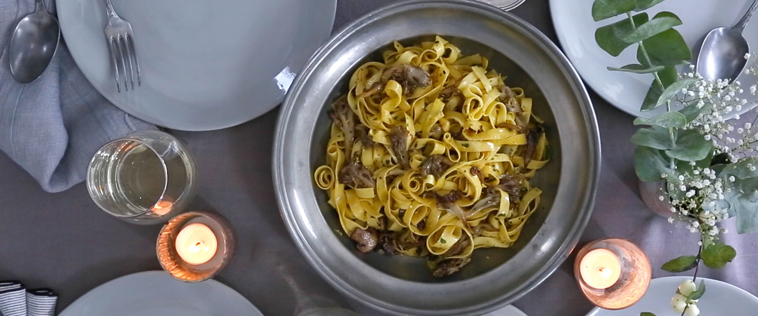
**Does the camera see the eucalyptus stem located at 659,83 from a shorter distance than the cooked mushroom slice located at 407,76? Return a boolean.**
true

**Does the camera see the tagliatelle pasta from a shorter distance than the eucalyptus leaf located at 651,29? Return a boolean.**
false

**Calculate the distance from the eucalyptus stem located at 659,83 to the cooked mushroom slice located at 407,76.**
22.5 cm

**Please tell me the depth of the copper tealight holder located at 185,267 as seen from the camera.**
64.9 cm

